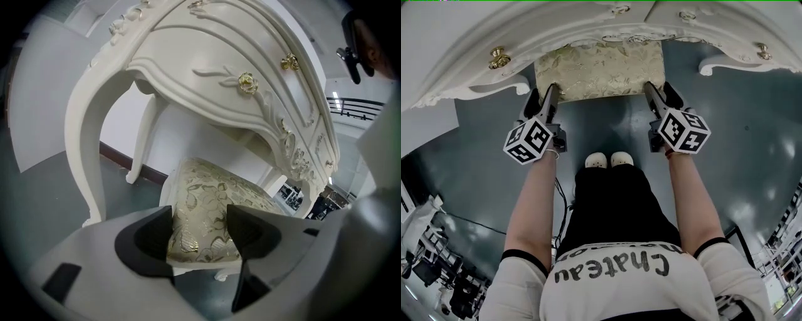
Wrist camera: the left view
Input: How do pixel (180, 155) and pixel (145, 126) compare, which is closer to the camera?
[A] pixel (180, 155)
[B] pixel (145, 126)
Output: B
Input: Out of pixel (226, 85) and pixel (224, 160), which is closer in?
[A] pixel (224, 160)
[B] pixel (226, 85)
Output: B
Input: What is the distance between the camera and pixel (124, 195)?
[A] 17.3 inches
[B] 34.3 inches
Output: A
Input: How far does the camera sit from pixel (171, 159)?
[A] 13.3 inches
[B] 23.8 inches
[C] 7.5 inches
Output: B
Input: Q: distance between pixel (124, 195) and pixel (180, 155)?
[A] 9.3 inches
[B] 5.3 inches
[C] 16.3 inches
Output: C
Input: Distance of pixel (227, 159) relative to pixel (145, 126)?
[A] 3.9 inches
[B] 20.7 inches
[C] 6.8 inches
[D] 11.9 inches
Output: B
Input: Give me the depth of pixel (227, 159).
[A] 2.8 inches
[B] 12.0 inches
[C] 5.8 inches
[D] 24.8 inches
Output: D
